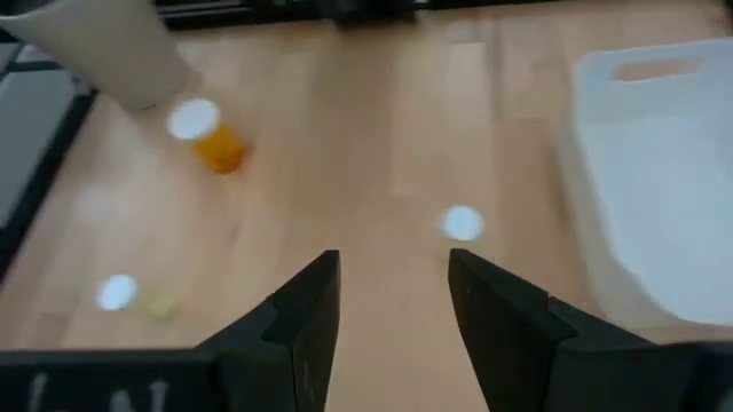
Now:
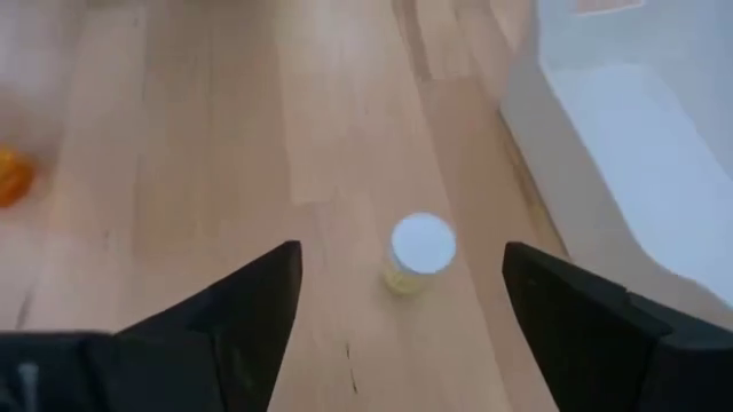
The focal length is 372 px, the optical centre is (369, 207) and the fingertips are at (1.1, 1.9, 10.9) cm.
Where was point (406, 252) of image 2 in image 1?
[451, 227]
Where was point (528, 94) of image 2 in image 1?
[568, 140]
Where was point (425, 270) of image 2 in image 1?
[460, 239]
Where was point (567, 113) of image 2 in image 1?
[585, 158]
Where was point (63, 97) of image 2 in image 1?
[263, 107]
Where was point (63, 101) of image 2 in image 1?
[262, 110]
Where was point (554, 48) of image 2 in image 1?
[592, 108]
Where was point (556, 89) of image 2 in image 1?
[580, 139]
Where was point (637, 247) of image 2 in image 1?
[614, 255]
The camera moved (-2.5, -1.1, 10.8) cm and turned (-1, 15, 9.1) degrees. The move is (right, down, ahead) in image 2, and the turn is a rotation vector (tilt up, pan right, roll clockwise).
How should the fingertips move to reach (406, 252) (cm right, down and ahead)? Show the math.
Same point in image 1: (451, 227)
Lens distortion: small
Corrected for the turn = (451, 227) rotated by (1, -15, -9.1) degrees = (354, 215)
Shift in x = 354 - 406 = -52 px
Pixels from centre = 354 - 369 = -15 px
Depth = (focal length * move right - pixels from centre * move ahead) / shift = (372 * (-2.5) - (-15) * 10.8) / (-52) = (-930 - (-162)) / (-52) = -768 / (-52) = 14.8 cm
Right of the camera = (x - centre x) * depth / focal length = (406 - 369) * 14.8 / 372 = 1.5 cm
Down from the camera = (y - centre y) * depth / focal length = (252 - 207) * 14.8 / 372 = 1.8 cm
From the fingertips = (right, down, depth) - fingertips = (1.5, 1.8, 14.8) - (1.1, 1.9, 10.9) = (0.4, -0.1, 3.9) cm
Would the fingertips close on that exact spot? no
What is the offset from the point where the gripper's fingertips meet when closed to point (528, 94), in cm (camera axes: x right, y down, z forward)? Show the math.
Same point in image 1: (568, 140)
Lens distortion: small
Corrected for the turn = (568, 140) rotated by (1, -15, -9.1) degrees = (445, 119)
Shift in x = 445 - 528 = -83 px
Pixels from centre = 445 - 369 = 76 px
Depth = (focal length * move right - pixels from centre * move ahead) / shift = (372 * (-2.5) - 76 * 10.8) / (-83) = (-930 - 820.8) / (-83) = -1750.8 / (-83) = 21.1 cm
Right of the camera = (x - centre x) * depth / focal length = (528 - 369) * 21.1 / 372 = 9.0 cm
Down from the camera = (y - centre y) * depth / focal length = (94 - 207) * 21.1 / 372 = -6.4 cm
From the fingertips = (right, down, depth) - fingertips = (9.0, -6.4, 21.1) - (1.1, 1.9, 10.9) = (7.9, -8.3, 10.2) cm
Would the fingertips close on that exact spot? no
